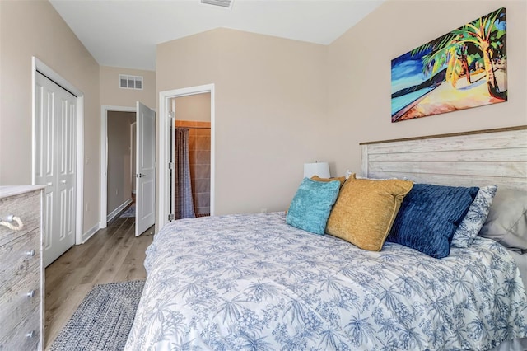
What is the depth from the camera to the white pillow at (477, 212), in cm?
137.2
